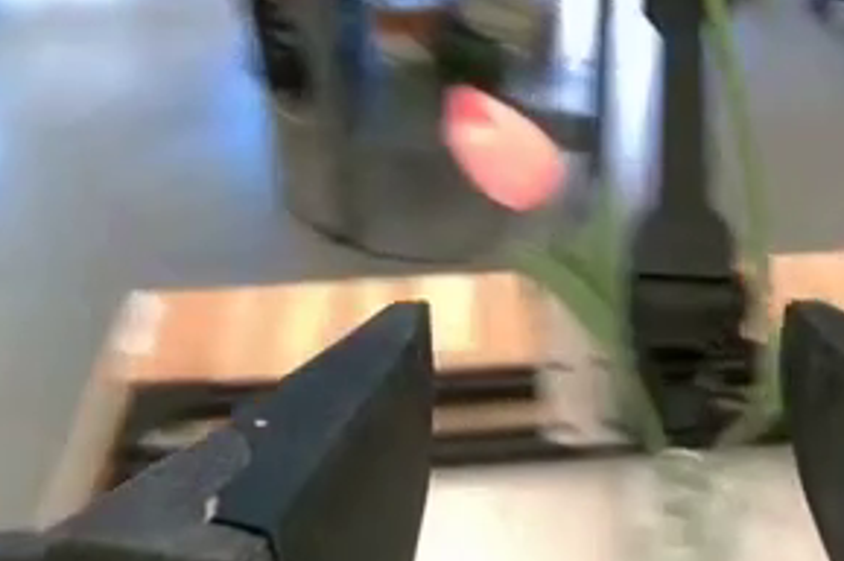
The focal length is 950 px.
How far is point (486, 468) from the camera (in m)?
0.62
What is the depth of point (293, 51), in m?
2.51
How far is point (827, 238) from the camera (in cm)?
206.9
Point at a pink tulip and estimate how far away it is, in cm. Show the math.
Position in the image: (506, 156)
Endpoints: (448, 96), (549, 197)
Size in the image = √((549 − 448)² + (197 − 96)²) = 143 px
Real size ≈ 5.4 cm
Depth = focal length × real size / size in the image = 950 × 5.4 / 143 = 35.9 cm
